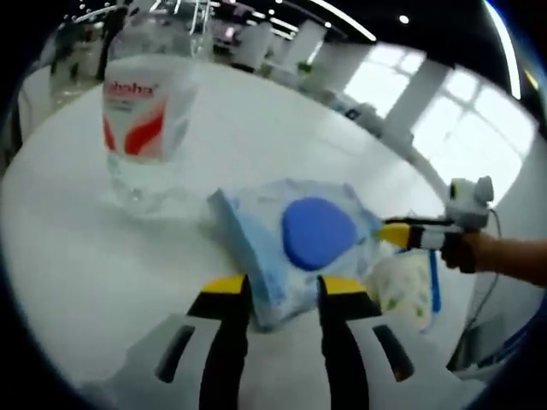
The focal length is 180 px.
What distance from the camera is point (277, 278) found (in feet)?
0.414

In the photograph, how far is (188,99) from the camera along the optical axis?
75 mm

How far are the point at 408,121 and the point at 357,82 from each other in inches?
78.08

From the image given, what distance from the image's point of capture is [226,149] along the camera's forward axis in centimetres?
22.2

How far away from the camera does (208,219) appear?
0.473ft

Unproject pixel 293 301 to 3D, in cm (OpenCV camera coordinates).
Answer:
(1.0, 7.4, 11.9)

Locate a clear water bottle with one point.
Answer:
(141, 111)

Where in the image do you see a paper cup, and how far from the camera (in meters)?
(402, 286), 0.131 meters

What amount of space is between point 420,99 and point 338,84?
8.593 ft

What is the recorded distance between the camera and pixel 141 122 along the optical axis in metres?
0.060

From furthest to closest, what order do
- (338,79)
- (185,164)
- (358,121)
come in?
(338,79), (358,121), (185,164)

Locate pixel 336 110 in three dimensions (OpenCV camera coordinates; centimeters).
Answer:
(88.9, -142.7, 252.8)

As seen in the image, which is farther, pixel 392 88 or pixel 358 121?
pixel 392 88

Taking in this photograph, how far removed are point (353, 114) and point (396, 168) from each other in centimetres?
192.0

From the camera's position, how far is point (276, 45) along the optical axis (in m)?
3.916

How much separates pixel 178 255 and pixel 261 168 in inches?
5.88

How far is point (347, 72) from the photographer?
12.196ft

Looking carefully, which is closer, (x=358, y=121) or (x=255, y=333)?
(x=255, y=333)

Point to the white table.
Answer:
[69, 256]

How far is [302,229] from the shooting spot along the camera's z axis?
0.167 meters
